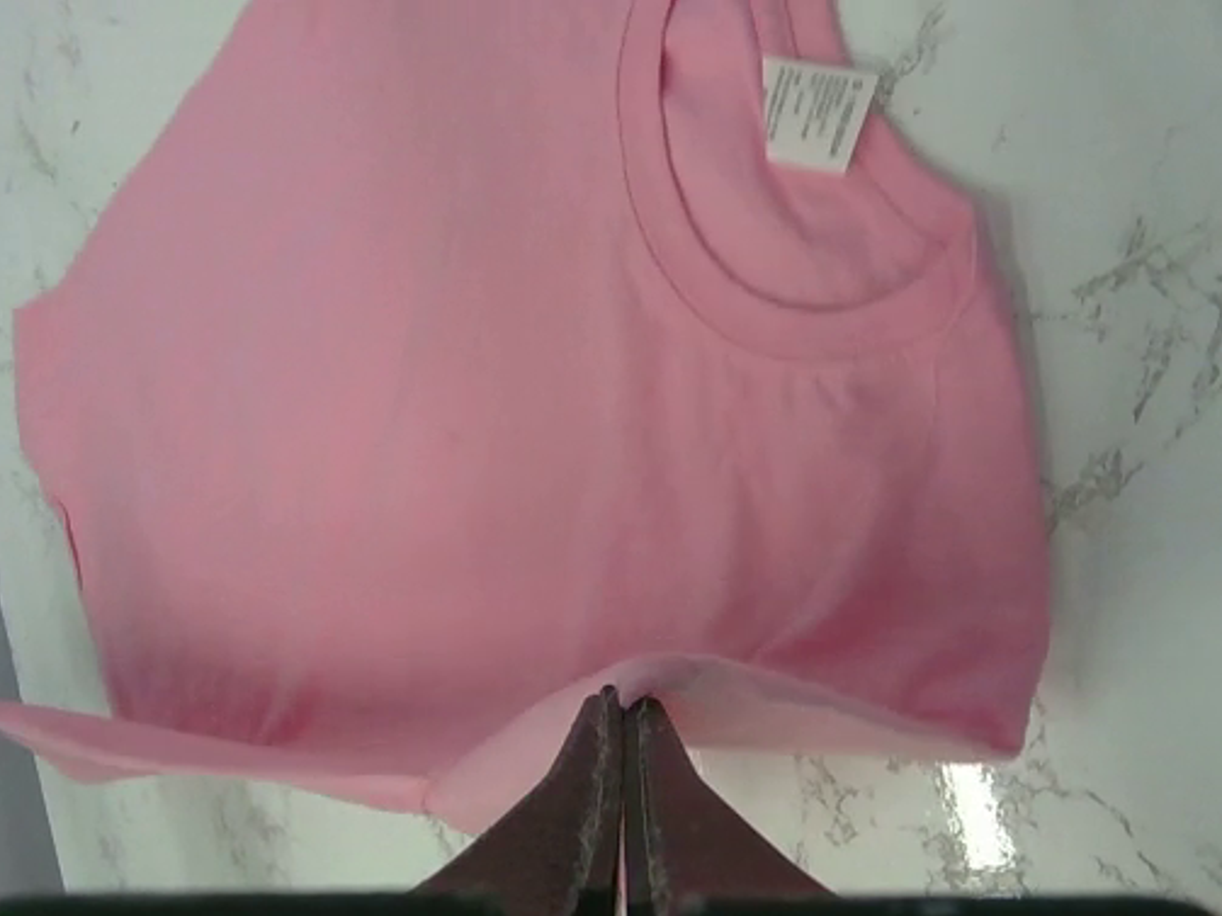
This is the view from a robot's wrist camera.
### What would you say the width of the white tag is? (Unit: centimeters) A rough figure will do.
about 3 cm

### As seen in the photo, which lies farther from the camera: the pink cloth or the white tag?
the pink cloth

